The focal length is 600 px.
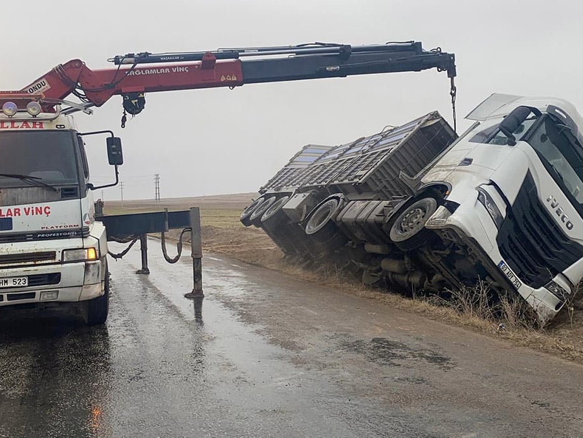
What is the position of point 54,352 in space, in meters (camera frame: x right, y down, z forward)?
(-2.47, 1.39, 6.07)

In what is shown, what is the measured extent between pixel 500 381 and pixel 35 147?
548cm

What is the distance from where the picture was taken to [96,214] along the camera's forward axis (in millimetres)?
8618

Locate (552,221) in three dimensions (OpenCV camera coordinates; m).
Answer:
(3.78, 0.04, 8.85)

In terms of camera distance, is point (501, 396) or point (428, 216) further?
point (428, 216)

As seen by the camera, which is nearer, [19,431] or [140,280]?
[19,431]

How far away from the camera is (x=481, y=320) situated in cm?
763

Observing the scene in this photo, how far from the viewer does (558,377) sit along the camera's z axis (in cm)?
517

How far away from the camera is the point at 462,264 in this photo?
8665mm

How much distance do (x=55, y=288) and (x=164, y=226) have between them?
292 centimetres

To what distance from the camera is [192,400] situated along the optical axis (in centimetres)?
458

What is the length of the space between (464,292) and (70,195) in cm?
546

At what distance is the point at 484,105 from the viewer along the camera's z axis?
10838 mm

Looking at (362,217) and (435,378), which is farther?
(362,217)

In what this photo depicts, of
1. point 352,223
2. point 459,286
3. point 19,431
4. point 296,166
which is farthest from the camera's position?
point 296,166

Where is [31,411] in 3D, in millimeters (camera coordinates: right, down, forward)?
(-1944, 1439, 4352)

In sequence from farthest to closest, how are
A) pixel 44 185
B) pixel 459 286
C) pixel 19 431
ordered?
pixel 459 286, pixel 44 185, pixel 19 431

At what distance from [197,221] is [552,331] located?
215 inches

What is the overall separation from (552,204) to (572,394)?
4690mm

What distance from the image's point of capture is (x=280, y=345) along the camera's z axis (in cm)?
631

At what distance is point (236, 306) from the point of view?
28.8 feet

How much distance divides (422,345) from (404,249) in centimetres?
287

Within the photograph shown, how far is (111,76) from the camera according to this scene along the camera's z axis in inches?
396
